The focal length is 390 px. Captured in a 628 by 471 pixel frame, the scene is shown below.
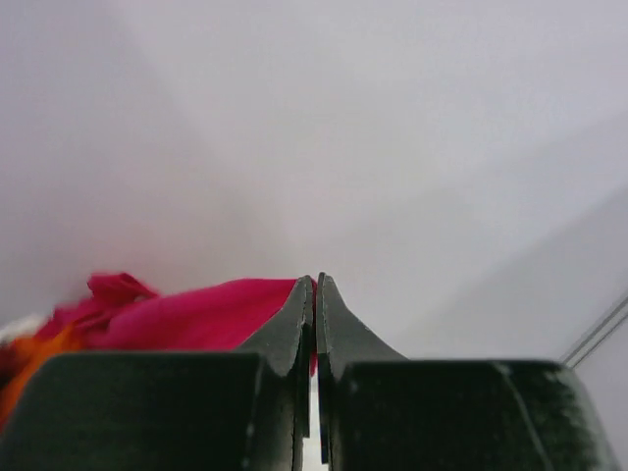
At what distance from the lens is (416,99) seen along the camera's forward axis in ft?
1.581

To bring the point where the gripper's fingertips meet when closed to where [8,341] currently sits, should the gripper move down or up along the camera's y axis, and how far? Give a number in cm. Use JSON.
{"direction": "down", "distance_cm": 12.7}

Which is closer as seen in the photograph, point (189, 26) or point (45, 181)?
point (189, 26)

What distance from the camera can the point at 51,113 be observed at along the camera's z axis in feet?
1.345

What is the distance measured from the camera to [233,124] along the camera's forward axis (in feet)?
1.487

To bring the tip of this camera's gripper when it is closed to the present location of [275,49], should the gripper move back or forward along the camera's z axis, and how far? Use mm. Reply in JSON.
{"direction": "forward", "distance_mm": 268}

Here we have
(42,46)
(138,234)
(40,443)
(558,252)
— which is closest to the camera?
(40,443)

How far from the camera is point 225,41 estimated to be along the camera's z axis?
0.404 metres

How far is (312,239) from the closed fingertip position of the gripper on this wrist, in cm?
42.5

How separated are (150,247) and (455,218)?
45.6 cm

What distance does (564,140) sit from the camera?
0.559m

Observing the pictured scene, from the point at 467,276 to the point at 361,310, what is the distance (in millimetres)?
199

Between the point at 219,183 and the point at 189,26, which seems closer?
the point at 189,26

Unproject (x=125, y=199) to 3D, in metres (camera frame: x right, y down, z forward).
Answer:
(-0.245, -0.047, 0.482)

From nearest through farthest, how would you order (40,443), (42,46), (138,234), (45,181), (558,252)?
1. (40,443)
2. (42,46)
3. (45,181)
4. (138,234)
5. (558,252)

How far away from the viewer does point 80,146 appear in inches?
17.12

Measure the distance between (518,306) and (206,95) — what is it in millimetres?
696

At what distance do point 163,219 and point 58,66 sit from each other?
202 mm

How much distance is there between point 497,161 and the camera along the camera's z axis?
0.557m

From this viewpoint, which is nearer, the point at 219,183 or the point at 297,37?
the point at 297,37

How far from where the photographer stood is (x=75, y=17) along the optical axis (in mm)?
366

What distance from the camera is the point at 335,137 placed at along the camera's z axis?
0.488 metres

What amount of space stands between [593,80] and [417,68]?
0.259m

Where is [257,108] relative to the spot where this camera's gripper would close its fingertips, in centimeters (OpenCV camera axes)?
(-7.1, -16.9, 29.9)

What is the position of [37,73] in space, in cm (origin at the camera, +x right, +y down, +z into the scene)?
(-28.6, -16.7, 38.6)

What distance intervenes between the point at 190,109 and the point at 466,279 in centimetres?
53.3

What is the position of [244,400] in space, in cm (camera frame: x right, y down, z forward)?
(-0.6, 1.4, 3.2)
